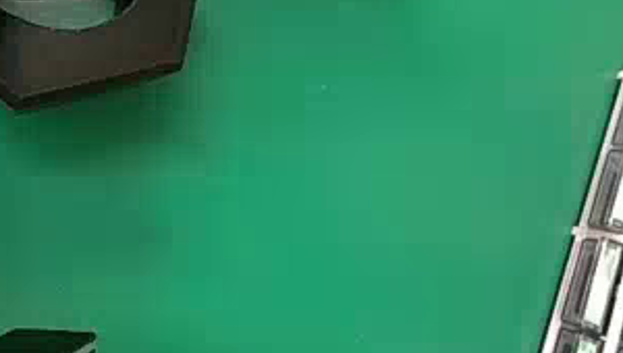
How far away does pixel [40, 133] sit from the point where this was shot, in centimetres? No need to be exact. Answer in a sentence. Pixel [40, 133] sits 17 centimetres from the camera.
In this image, which is closer: pixel [468, 295] or pixel [391, 194]? Answer in a sentence. The nearer to the camera, of pixel [468, 295] and pixel [391, 194], is pixel [391, 194].
pixel [559, 302] vs pixel [84, 258], which is further away
Answer in a sentence. Comparing pixel [84, 258] and pixel [559, 302], the more distant object is pixel [559, 302].
